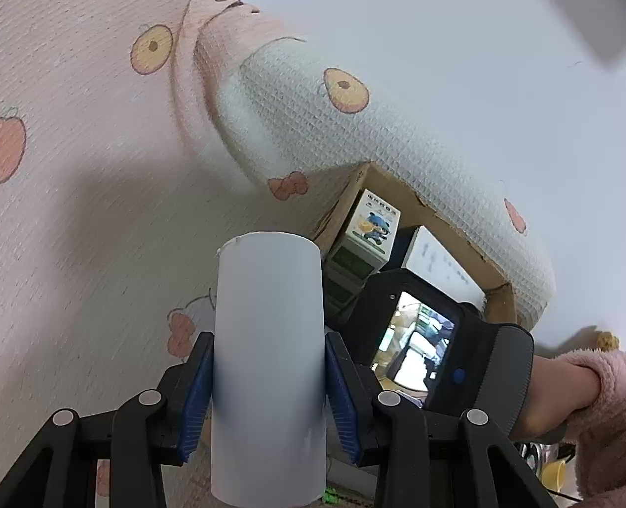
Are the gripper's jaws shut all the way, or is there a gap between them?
The jaws are open, with a white cylinder in the gap between them.
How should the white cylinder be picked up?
Grip it gently by its sides.
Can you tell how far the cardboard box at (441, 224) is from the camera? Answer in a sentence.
That's 30.5 cm.
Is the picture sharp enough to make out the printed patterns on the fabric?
Yes, the fruit and bow prints are visible, though the image is a little soft.
